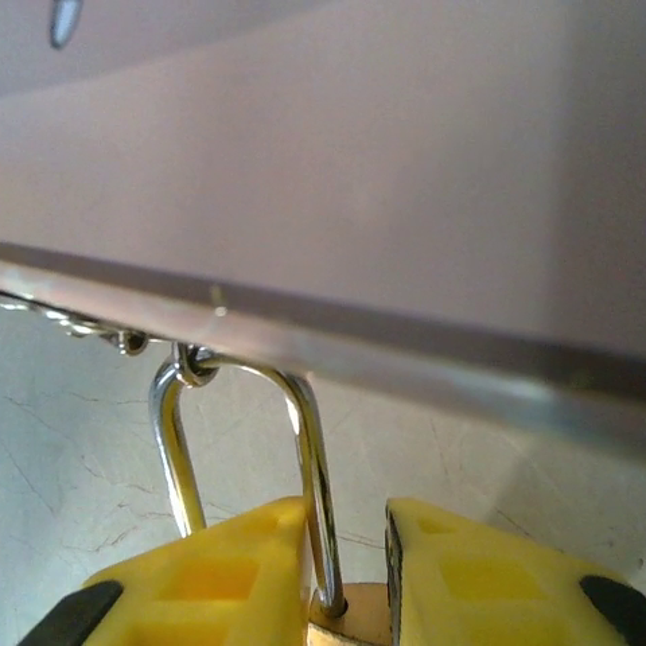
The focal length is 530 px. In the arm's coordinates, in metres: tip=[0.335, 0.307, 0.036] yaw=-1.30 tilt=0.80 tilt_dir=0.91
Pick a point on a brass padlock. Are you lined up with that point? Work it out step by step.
Brass padlock: pixel (353, 625)
Going straight down, the gripper lands at: (405, 503)
Error right in the image ≈ 0.001 m
Error up in the image ≈ -0.017 m
Image right, in the arm's axes = (cos(yaw), sin(yaw)) = (cos(-1.30), sin(-1.30)) = (0.267, -0.964)
Image up, in the arm's axes = (-sin(yaw), cos(yaw)) = (0.964, 0.267)
Move = error right · image right + error up · image up = 0.001 · (0.267, -0.964) + (-0.017) · (0.964, 0.267) = (-0.016, -0.006) m
Goal = tip + move = (0.335, 0.307) + (-0.016, -0.006) = (0.319, 0.301) m
Distance to move = √((-0.016)² + (-0.006)²) = 0.017 m
Lined up (within 0.02 m)? 0.017 < 0.02, so yes
